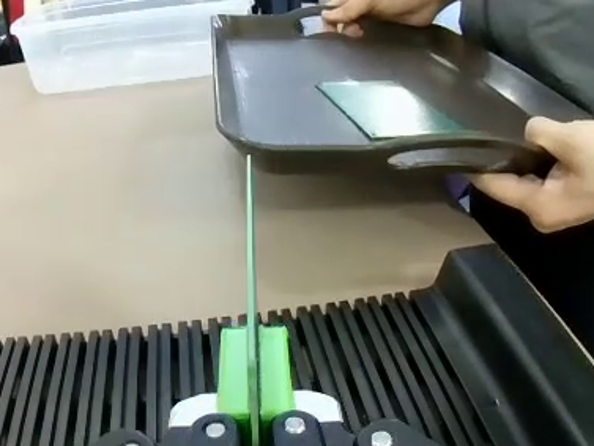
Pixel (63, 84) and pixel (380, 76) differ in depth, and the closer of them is pixel (380, 76).
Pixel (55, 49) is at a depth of 67 cm.
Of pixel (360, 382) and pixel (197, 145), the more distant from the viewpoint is pixel (197, 145).
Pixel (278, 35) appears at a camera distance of 65 cm.
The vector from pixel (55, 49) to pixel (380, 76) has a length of 42 cm.
